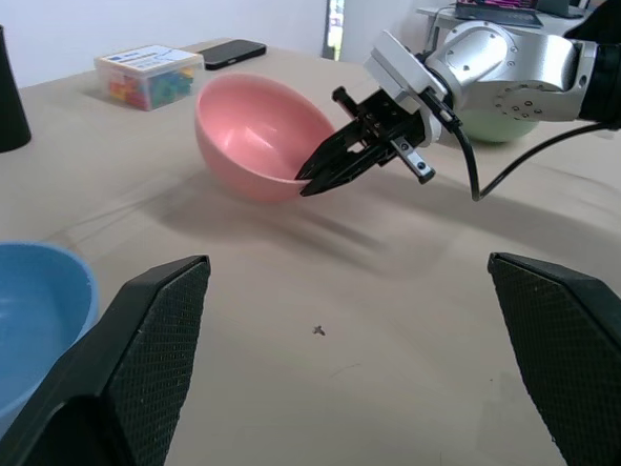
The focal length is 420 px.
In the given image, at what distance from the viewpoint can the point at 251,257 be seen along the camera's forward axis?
0.32m

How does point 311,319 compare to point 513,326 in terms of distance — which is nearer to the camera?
point 513,326

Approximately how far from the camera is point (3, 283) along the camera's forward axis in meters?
0.24

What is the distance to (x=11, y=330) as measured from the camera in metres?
0.24

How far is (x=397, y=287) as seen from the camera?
305 millimetres

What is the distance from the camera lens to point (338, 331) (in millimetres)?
269

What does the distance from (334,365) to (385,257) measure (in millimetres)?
111

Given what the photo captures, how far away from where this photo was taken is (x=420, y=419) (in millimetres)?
223

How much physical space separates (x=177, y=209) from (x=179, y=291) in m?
0.30

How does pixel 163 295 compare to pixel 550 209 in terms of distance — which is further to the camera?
pixel 550 209

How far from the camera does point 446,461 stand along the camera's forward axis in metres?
0.21

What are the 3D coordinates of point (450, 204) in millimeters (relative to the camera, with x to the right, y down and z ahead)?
(133, -27, 393)

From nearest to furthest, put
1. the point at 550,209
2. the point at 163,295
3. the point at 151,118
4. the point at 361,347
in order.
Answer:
the point at 163,295, the point at 361,347, the point at 550,209, the point at 151,118

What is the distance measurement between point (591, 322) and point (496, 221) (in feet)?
1.11

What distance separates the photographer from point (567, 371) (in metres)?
0.07

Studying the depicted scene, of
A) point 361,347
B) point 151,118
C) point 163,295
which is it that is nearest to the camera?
point 163,295

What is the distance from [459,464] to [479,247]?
18.7 centimetres

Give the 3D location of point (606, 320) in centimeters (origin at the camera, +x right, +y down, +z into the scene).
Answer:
(4.7, 1.4, 6.4)

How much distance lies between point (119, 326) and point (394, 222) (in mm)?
319

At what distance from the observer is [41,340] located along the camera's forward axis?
0.24m

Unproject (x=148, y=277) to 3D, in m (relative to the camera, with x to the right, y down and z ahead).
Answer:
(-0.032, 0.009, 0.081)

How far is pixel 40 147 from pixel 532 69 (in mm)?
496

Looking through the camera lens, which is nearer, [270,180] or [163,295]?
[163,295]
